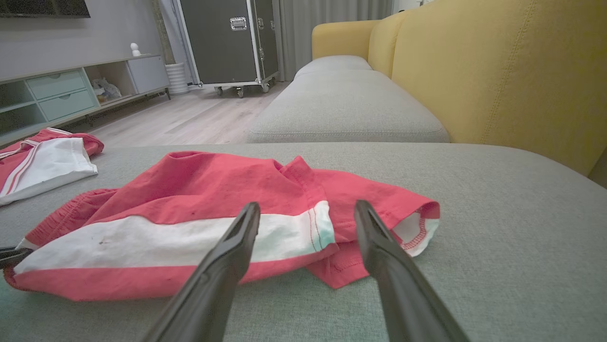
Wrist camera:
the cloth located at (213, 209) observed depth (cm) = 19
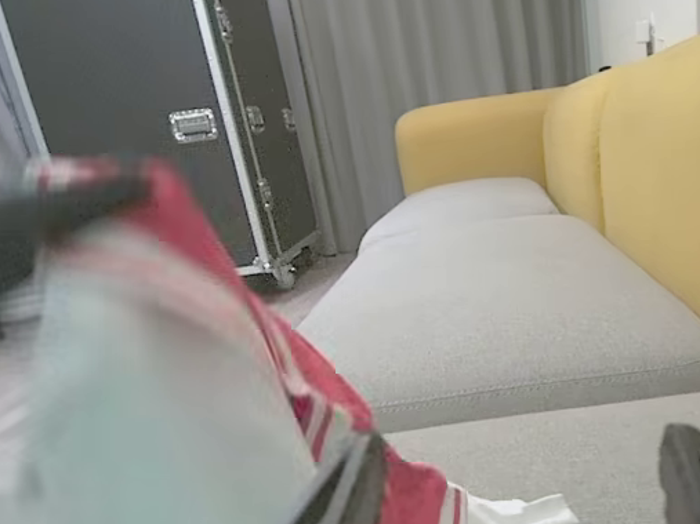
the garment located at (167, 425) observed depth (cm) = 19
